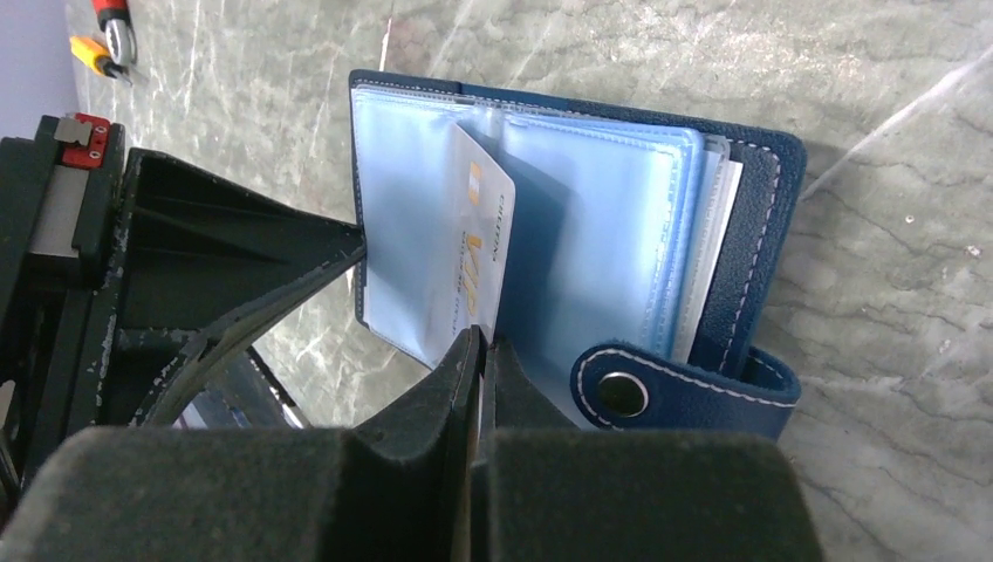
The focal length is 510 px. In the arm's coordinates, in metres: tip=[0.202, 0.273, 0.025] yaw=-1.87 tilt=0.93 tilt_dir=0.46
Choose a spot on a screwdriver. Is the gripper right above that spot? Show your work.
Screwdriver: pixel (91, 53)
Spot straight below the gripper: (525, 327)
Offset right in the image ≈ -0.426 m
Offset up in the image ≈ 0.129 m
Image right, in the arm's axes = (cos(yaw), sin(yaw)) = (cos(-1.87), sin(-1.87)) = (-0.295, -0.956)
Image up, in the arm's axes = (-sin(yaw), cos(yaw)) = (0.956, -0.295)
Move = offset right × image right + offset up × image up = -0.426 × (-0.295, -0.956) + 0.129 × (0.956, -0.295) = (0.249, 0.369) m
New position = tip + move = (0.202, 0.273) + (0.249, 0.369) = (0.451, 0.642) m
Length of the move = √(0.249² + 0.369²) = 0.445 m
Lined up (within 0.02 m)? 0.445 ≥ 0.02, so no
